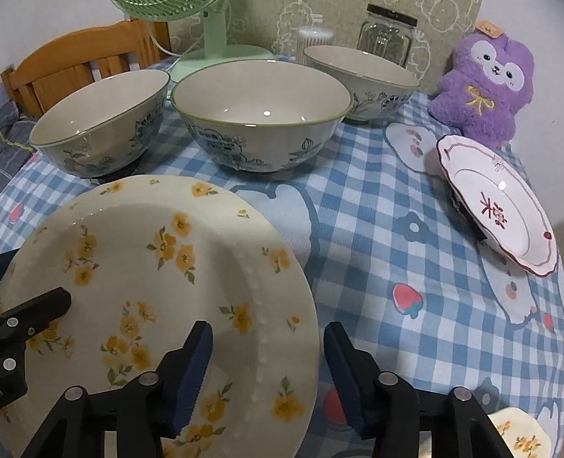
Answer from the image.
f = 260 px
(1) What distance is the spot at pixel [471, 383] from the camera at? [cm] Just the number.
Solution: 11.8
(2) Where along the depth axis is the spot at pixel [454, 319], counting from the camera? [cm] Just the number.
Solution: 14.5
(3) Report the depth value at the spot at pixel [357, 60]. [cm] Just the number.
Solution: 26.9
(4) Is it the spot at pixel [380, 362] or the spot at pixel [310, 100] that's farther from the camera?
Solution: spot at pixel [310, 100]
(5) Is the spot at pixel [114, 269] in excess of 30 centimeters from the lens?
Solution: No
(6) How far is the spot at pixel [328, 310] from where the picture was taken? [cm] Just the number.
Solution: 14.5
